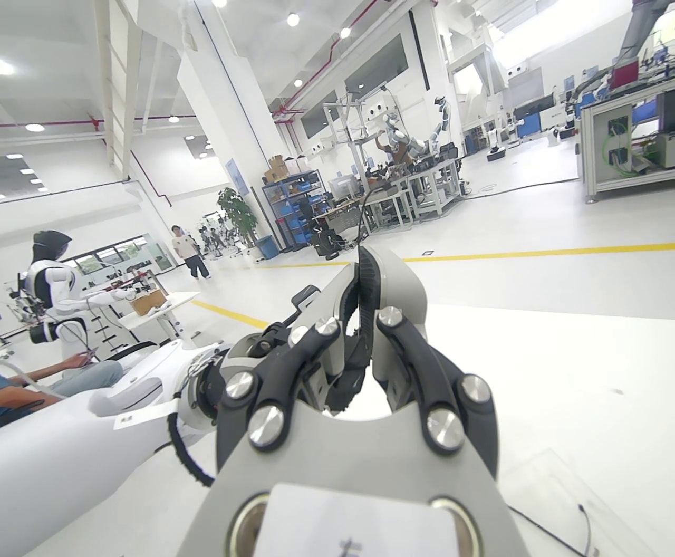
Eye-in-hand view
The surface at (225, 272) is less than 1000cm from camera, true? yes
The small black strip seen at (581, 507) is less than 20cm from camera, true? no
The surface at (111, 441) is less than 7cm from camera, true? no
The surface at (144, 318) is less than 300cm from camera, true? yes
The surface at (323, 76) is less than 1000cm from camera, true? yes
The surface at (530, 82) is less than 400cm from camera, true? no
